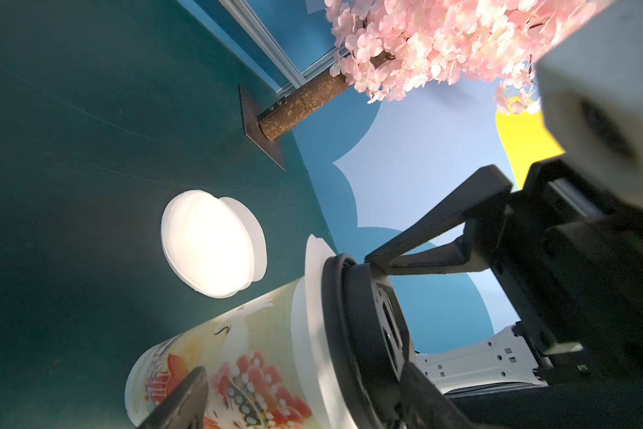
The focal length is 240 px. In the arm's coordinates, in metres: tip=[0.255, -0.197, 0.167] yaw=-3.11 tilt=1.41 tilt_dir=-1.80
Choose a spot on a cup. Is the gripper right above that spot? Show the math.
Cup: at (232, 351)
Where the gripper would land: (305, 363)
Gap right in the picture ~ 0.002 m
Gap up in the picture ~ 0.013 m
Picture right, in the arm's axes = (cos(yaw), sin(yaw)) = (cos(-3.11), sin(-3.11)) = (-1.000, -0.032)
Picture up, in the arm's axes = (-sin(yaw), cos(yaw)) = (0.032, -1.000)
Move = gap right * picture right + gap up * picture up = 0.002 * (-1.000, -0.032) + 0.013 * (0.032, -1.000) = (-0.002, -0.013) m
Goal = tip + move = (0.255, -0.197) + (-0.002, -0.013) = (0.253, -0.210) m
Distance to move = sqrt((-0.002)**2 + (-0.013)**2) = 0.013 m
Lined up (within 0.02 m)? 0.013 < 0.02, so yes
